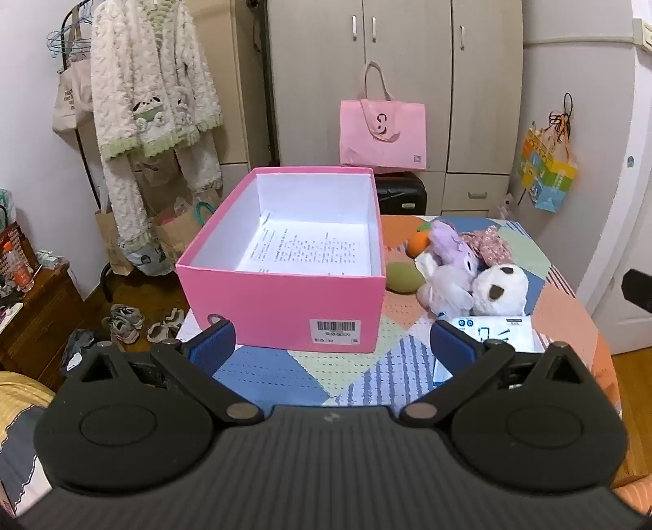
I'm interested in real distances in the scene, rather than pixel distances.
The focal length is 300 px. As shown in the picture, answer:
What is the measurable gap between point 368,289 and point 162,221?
3.809 feet

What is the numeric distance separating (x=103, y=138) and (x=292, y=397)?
0.880 meters

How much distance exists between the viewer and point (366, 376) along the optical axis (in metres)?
0.297

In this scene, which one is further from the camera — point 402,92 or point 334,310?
point 402,92

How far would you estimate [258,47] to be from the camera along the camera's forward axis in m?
1.182

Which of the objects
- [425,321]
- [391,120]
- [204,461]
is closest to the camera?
[204,461]

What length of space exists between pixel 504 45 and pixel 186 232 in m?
1.515

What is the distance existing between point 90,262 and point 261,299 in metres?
1.472

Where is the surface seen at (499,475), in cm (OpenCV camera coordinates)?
(2.9, 3.9, 3.6)

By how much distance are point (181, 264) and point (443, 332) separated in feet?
0.859

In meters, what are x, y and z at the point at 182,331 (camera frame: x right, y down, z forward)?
(-0.191, 0.104, 0.354)

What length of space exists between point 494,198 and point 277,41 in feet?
3.846

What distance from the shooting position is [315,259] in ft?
1.533

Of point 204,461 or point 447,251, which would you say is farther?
point 447,251

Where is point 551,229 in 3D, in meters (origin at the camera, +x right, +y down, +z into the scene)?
(0.842, -0.083, 0.929)

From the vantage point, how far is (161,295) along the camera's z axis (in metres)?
1.366

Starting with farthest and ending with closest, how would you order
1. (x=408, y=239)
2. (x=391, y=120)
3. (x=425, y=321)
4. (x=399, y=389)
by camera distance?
(x=391, y=120) → (x=408, y=239) → (x=425, y=321) → (x=399, y=389)

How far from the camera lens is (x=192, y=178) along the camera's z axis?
48.13 inches

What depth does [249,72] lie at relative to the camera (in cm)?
115.7

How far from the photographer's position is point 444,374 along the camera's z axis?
0.288 m

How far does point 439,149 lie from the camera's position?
3.822 ft

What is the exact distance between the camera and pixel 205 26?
94.0 cm

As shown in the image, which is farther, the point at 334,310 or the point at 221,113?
the point at 221,113
